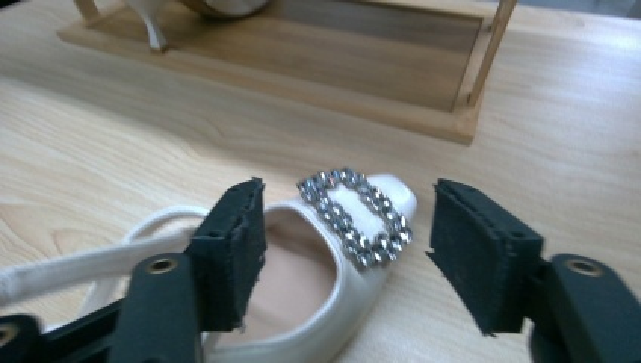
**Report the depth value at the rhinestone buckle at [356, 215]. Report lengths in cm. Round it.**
16cm

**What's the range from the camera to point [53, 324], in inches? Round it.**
7in

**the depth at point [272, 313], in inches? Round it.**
6in

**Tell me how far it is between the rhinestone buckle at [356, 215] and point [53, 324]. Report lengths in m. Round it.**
0.17m

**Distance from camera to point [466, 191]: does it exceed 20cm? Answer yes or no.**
No

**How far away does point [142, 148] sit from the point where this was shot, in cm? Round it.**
26cm

